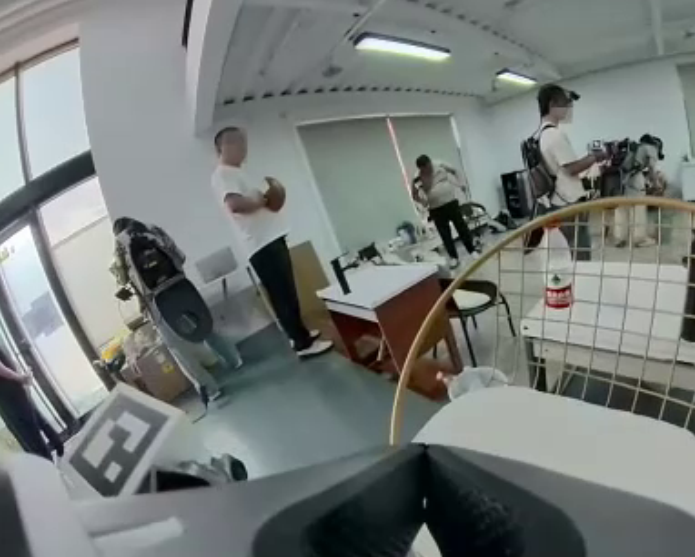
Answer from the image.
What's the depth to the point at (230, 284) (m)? Its depth is about 3.123 m.
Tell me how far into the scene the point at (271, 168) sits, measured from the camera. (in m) I'd say 3.458 m.
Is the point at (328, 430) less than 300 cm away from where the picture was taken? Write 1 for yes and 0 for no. 1
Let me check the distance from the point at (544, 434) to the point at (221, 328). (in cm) Around 328.6 cm.
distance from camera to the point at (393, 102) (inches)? 168.7 in or so.
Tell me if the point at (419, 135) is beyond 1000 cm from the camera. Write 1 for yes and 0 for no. 0
